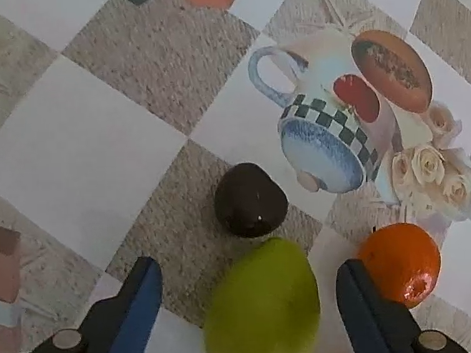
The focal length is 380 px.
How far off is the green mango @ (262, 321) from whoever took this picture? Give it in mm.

roughly 112 mm

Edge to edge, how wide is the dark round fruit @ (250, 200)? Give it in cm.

roughly 2.7 cm

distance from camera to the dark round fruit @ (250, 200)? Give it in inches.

roughly 5.3 in

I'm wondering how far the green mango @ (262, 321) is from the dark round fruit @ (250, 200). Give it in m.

roughly 0.043 m

